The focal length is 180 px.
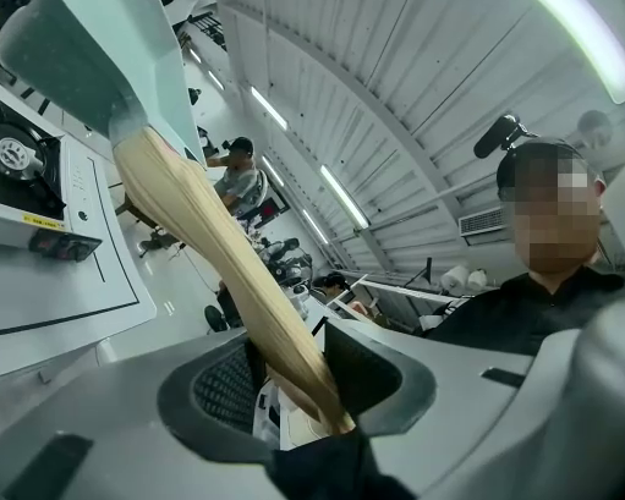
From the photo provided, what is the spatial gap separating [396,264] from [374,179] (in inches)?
71.29

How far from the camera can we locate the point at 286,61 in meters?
1.939

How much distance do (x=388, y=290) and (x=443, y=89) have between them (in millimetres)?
1849

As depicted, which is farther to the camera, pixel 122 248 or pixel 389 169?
pixel 389 169

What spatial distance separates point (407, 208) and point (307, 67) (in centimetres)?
234.9

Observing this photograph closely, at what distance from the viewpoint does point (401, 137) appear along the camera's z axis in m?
1.525

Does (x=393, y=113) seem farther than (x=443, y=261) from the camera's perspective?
No

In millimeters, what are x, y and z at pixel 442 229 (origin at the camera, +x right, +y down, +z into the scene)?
(1581, -222, 2020)

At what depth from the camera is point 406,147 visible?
1528 millimetres

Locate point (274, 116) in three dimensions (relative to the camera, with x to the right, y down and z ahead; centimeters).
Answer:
(-61.5, -228.4, 263.4)

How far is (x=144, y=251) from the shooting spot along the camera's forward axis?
1.460 m

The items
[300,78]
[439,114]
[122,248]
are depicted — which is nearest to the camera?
[122,248]

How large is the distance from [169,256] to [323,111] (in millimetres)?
2936

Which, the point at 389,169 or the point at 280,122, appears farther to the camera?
the point at 280,122

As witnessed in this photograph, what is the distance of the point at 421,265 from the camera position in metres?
2.828

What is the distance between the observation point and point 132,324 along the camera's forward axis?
0.949ft

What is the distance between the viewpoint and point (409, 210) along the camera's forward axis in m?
2.239

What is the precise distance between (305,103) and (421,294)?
308.8cm

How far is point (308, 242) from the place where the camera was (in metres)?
4.844

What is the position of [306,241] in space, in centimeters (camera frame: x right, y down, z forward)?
(-15.8, -22.2, 483.8)

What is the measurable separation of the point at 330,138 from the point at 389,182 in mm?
1214

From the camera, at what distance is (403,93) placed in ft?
4.198

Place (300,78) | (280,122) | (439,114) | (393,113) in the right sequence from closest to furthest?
(439,114)
(393,113)
(300,78)
(280,122)
